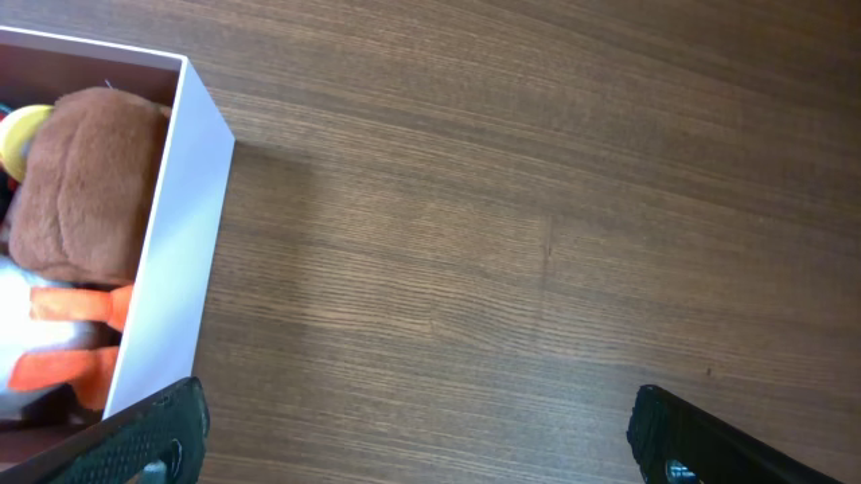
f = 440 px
**Question:** For the next grasp on the yellow round toy, shift left or shift right?
A. right
B. left
**Answer:** B.

**Question:** Which way to the brown plush from the tool tip, left or right?
A. left
B. right
**Answer:** A.

**Question:** how far do the fingers have to go forward to get to the brown plush
A. 471 mm
B. 59 mm
C. 236 mm
D. 118 mm
**Answer:** D.

**Question:** Would the gripper still be short of the yellow round toy after advancing 100 mm in the direction it points?
A. Yes
B. No
**Answer:** A.

